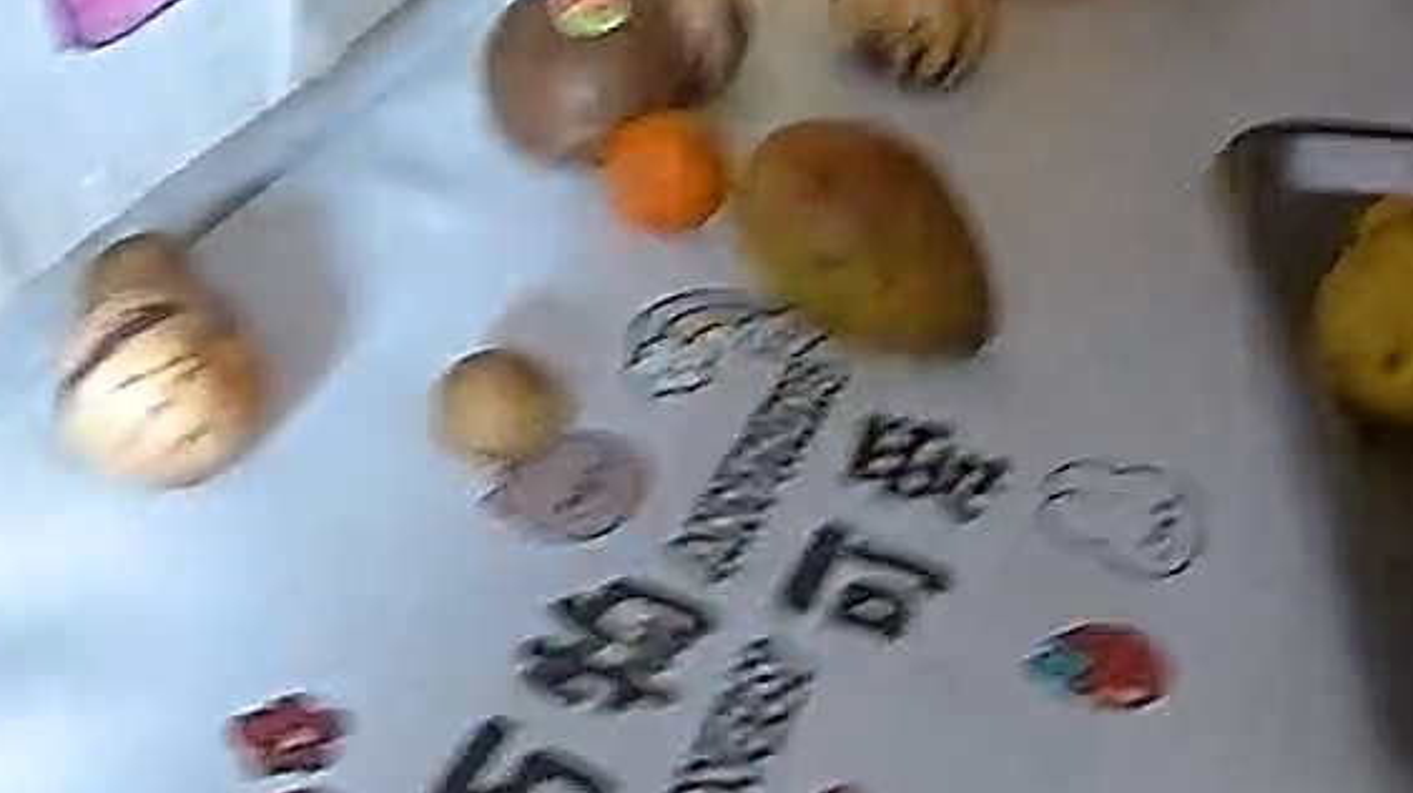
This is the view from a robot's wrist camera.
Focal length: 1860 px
* **the brown fruit at x=857, y=237_width:** 5.0 cm
* **the brown fruit at x=857, y=237 length estimate:** 7.4 cm
